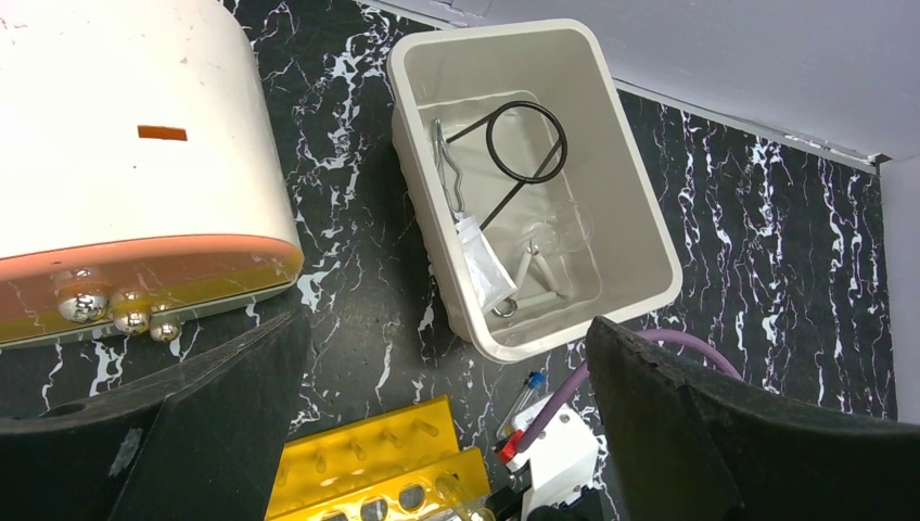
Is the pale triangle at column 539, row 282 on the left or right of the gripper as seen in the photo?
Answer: Right.
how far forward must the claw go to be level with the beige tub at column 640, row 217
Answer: Around 242 mm.
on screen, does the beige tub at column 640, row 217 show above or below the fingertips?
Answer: Above.
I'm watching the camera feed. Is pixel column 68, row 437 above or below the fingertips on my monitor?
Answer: Below.
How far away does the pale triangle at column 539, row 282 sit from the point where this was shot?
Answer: Around 547 mm.
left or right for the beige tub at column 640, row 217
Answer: Right.
